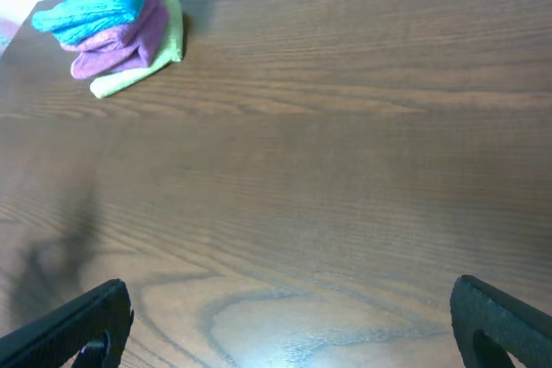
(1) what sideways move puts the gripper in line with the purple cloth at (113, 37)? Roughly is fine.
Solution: Left: 22 cm
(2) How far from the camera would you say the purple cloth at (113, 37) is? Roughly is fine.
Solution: 41 cm
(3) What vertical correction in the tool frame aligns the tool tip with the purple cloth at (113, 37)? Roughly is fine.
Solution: Up: 7 cm
